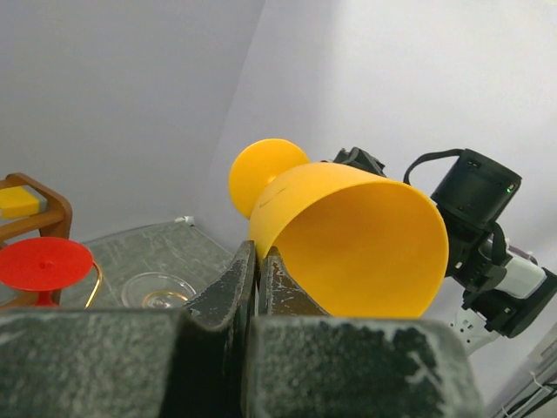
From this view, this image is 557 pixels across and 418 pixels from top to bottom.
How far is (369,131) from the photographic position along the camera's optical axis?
842 mm

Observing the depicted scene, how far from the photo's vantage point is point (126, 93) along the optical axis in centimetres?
73.3

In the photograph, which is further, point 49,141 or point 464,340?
point 49,141

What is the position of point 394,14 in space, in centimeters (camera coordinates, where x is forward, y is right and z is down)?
(77.0, 26.7, -45.0)

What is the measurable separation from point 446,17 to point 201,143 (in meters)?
0.687

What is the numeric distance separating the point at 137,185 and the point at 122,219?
4.31 inches

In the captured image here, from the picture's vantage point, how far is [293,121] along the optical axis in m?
0.932

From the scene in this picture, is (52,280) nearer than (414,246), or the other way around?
(414,246)

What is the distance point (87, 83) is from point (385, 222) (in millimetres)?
686

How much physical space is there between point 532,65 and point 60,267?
34.26 inches

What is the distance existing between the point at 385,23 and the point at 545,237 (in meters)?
0.588

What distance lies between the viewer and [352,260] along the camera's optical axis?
19.9 cm

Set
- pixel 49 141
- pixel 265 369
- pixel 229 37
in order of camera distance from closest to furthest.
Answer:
pixel 265 369 → pixel 49 141 → pixel 229 37

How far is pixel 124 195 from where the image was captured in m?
0.885

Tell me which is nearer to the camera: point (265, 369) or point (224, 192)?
point (265, 369)

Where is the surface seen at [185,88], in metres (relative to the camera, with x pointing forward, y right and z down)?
(0.851, -0.230, -0.308)

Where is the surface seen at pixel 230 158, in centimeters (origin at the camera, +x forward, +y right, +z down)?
(105.4, -14.7, -16.2)

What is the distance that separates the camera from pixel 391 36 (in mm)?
782

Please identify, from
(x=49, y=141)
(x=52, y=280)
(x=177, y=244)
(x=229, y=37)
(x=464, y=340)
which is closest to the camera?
(x=52, y=280)

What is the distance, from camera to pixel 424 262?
166 millimetres

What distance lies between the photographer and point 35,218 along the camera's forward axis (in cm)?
42.2

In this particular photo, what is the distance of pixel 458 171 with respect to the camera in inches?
12.77

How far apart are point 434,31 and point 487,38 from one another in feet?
0.350
